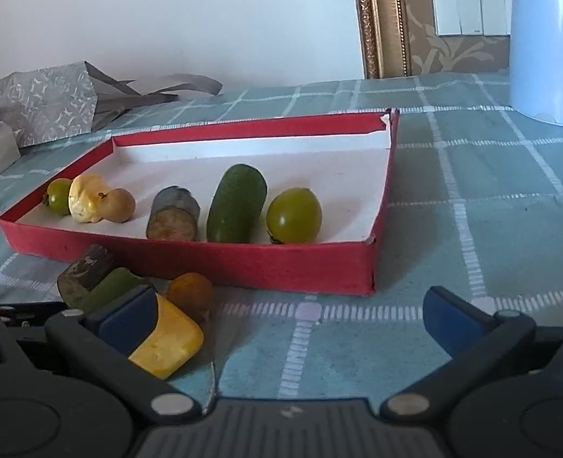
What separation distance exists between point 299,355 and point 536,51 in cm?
39.8

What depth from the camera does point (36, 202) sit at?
336 mm

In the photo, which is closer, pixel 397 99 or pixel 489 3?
pixel 397 99

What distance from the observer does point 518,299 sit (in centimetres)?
18.2

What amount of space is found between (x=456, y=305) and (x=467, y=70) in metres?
0.654

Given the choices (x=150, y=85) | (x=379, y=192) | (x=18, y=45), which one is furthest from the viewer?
(x=18, y=45)

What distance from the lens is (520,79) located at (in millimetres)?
380

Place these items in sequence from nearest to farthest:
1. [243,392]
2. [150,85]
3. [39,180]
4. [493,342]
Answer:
[493,342] < [243,392] < [39,180] < [150,85]

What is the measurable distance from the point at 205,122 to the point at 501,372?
51.2 centimetres

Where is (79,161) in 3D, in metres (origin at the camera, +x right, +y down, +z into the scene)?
(-0.217, -0.068, 0.389)

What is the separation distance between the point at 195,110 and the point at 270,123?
26.3 centimetres

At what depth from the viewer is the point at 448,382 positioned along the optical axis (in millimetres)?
64

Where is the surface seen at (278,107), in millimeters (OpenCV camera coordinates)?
(-5, -164, 533)

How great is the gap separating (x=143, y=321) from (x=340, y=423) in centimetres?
7.7

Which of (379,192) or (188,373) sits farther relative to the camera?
(379,192)

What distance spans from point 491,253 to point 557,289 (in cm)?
4.8

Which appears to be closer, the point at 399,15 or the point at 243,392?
the point at 243,392

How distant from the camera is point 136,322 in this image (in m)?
0.110

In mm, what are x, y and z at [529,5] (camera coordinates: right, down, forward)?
(273, -237, 329)

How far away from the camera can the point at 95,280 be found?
217 mm

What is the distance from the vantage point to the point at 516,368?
0.074 meters

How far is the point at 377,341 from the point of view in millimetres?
183

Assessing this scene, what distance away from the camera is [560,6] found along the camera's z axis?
11.71 inches
